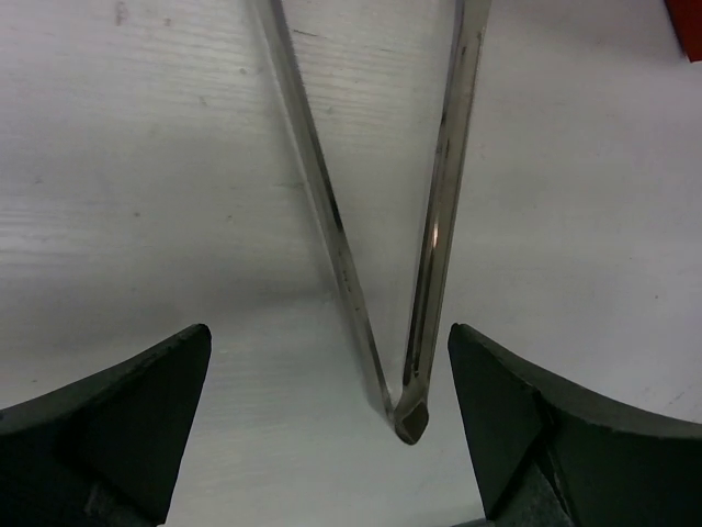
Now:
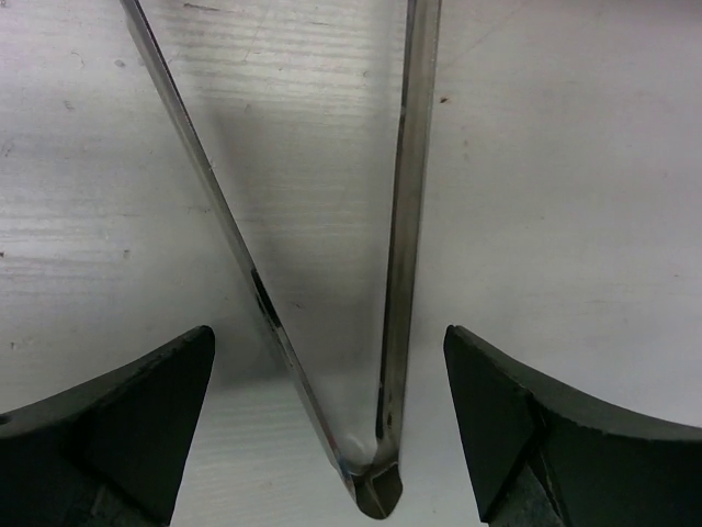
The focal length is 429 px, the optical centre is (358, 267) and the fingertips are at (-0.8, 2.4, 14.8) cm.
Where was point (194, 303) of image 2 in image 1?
[276, 260]
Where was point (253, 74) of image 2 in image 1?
[337, 84]
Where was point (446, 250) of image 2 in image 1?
[465, 230]
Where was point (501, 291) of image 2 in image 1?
[502, 265]
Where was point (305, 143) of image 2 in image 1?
[369, 139]
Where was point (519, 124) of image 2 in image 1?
[524, 132]
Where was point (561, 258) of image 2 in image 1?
[547, 240]
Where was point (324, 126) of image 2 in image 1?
[383, 127]
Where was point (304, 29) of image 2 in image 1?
[375, 53]
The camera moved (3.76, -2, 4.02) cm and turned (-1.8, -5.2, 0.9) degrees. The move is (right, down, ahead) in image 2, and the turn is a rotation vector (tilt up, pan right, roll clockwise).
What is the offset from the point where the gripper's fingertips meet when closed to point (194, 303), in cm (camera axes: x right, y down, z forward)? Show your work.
Match in image 1: (276, 260)
Lens distortion: small
Corrected for the turn = (276, 260) rotated by (1.8, 5.2, -0.9) degrees = (316, 248)
Parallax in x = 316 − 194 = 122 px
Pixels from centre = 316 − 358 = -42 px
Depth = (focal length × move right − pixels from centre × move ahead) ÷ parallax = (429 × 3.76 − (-42) × 4.02) ÷ 122 = (1613.04 − (-168.84)) ÷ 122 = 1781.88 ÷ 122 = 14.6 cm
Right of the camera = (x − centre x) × depth ÷ focal length = (194 − 358) × 14.6 ÷ 429 = -5.6 cm
Down from the camera = (y − centre y) × depth ÷ focal length = (303 − 267) × 14.6 ÷ 429 = 1.2 cm
From the fingertips = (right, down, depth) − fingertips = (-5.6, 1.2, 14.6) − (-0.8, 2.4, 14.8) = (-4.8, -1.2, -0.2) cm
Would the fingertips close on that exact spot? maybe
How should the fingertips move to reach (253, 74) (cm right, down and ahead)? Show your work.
Match in image 1: (337, 84)
Lens distortion: small
Corrected for the turn = (337, 84) rotated by (1.8, 5.2, -0.9) degrees = (373, 68)
Parallax in x = 373 − 253 = 120 px
Pixels from centre = 373 − 358 = 15 px
Depth = (focal length × move right − pixels from centre × move ahead) ÷ parallax = (429 × 3.76 − 15 × 4.02) ÷ 120 = (1613.04 − 60.3) ÷ 120 = 1552.74 ÷ 120 = 12.9 cm
Right of the camera = (x − centre x) × depth ÷ focal length = (253 − 358) × 12.9 ÷ 429 = -3.2 cm
Down from the camera = (y − centre y) × depth ÷ focal length = (74 − 267) × 12.9 ÷ 429 = -5.8 cm
From the fingertips = (right, down, depth) − fingertips = (-3.2, -5.8, 12.9) − (-0.8, 2.4, 14.8) = (-2.4, -8.2, -1.9) cm
Would the fingertips close on that exact spot? no
